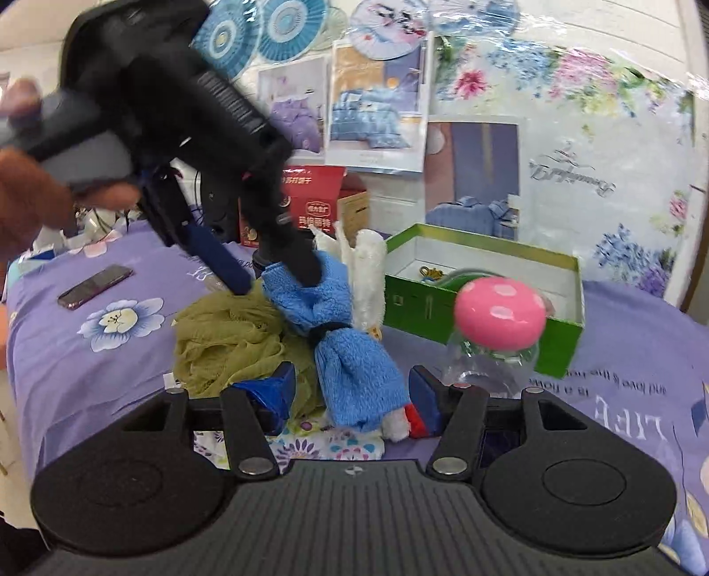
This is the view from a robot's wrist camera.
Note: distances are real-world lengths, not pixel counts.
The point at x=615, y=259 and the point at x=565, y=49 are 14.1 in apart.
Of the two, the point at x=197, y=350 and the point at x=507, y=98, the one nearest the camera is the point at x=197, y=350.
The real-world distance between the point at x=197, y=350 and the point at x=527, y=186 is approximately 19.5 in.
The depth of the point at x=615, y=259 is 16.6 in.
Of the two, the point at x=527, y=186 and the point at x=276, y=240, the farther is the point at x=527, y=186.
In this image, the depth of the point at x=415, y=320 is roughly 14.9 in.
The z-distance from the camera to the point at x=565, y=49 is 13.6 in.
